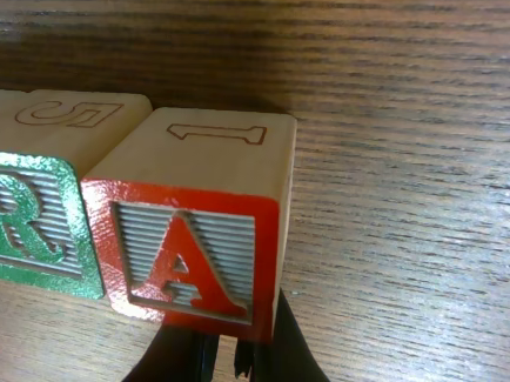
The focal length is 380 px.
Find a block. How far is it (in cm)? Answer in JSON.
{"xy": [187, 189], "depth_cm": 5.5}
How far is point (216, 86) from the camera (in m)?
0.078
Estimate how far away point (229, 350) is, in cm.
11.9
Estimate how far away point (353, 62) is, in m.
0.069
